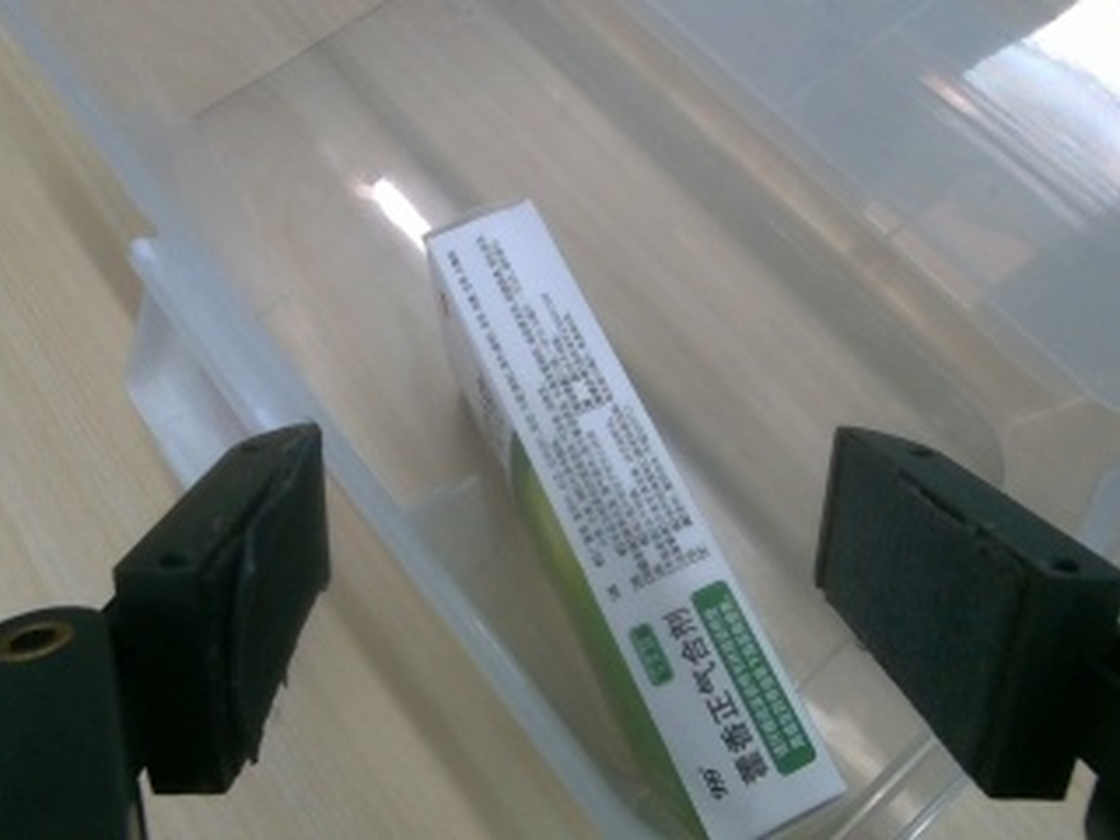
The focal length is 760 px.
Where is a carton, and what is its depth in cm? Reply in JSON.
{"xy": [586, 456], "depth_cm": 15.6}
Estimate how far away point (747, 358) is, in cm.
26.8
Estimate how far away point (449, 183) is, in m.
0.295
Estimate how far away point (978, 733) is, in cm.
7.2
